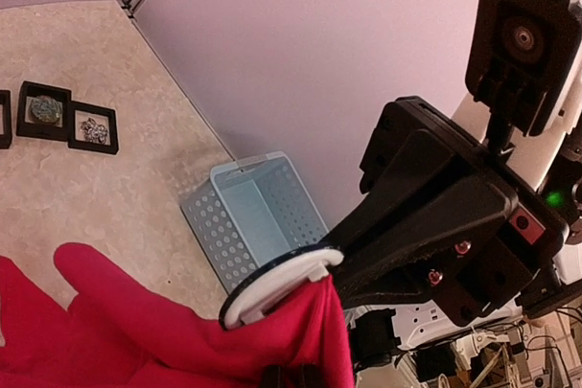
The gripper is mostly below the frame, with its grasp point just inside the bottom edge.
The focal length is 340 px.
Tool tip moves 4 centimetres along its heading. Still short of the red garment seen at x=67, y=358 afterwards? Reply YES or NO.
YES
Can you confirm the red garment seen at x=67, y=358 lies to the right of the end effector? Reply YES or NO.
NO
